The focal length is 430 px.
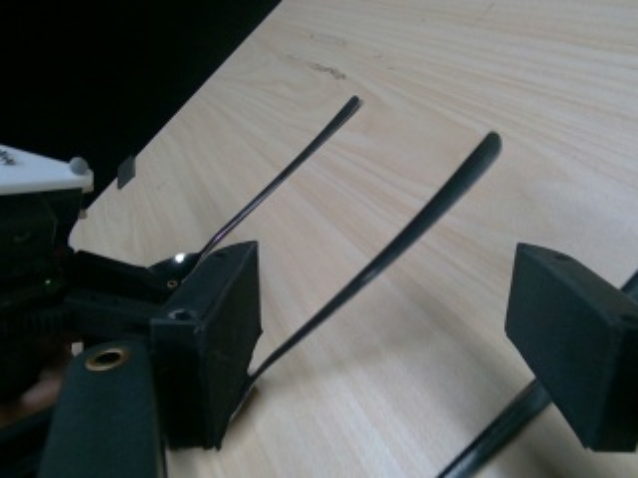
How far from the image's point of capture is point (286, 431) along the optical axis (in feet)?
0.548

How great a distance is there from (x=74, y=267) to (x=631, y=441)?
22.5 cm

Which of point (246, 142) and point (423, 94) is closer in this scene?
point (423, 94)

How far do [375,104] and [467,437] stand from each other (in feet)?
0.589

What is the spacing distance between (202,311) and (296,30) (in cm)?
35.4

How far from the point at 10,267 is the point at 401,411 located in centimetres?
16.9

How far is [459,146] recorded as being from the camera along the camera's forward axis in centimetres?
18.9

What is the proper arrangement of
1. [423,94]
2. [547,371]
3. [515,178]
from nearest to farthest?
[547,371]
[515,178]
[423,94]

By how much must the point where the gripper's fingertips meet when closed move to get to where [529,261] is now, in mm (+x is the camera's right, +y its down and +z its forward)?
(30, -2, -21)

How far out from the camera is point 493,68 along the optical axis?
20.2 cm

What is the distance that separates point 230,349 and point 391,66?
22.0 centimetres

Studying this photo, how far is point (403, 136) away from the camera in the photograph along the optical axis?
0.706ft

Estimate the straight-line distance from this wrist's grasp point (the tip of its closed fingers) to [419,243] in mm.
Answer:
69

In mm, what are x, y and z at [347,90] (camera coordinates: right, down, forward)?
(18, -93, 270)

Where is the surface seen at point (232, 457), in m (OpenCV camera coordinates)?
(-0.035, 0.088, 0.176)

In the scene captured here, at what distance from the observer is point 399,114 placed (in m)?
0.226

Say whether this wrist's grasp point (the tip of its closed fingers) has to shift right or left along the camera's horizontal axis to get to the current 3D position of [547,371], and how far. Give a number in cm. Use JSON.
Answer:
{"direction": "right", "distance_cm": 3.1}

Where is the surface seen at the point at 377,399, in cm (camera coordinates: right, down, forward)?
(2.1, 5.6, 15.1)

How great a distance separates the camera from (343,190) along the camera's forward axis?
22.1 cm

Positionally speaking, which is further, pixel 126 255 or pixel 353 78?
pixel 126 255

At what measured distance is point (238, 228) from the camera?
0.861ft

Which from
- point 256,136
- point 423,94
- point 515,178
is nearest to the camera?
point 515,178

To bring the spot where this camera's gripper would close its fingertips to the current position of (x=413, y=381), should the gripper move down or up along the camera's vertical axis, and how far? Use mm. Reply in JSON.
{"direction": "down", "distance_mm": 42}

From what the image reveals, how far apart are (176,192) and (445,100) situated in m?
0.218

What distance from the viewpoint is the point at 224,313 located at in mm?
79

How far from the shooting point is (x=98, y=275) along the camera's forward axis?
21.8 centimetres

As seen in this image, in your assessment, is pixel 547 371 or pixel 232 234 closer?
pixel 547 371
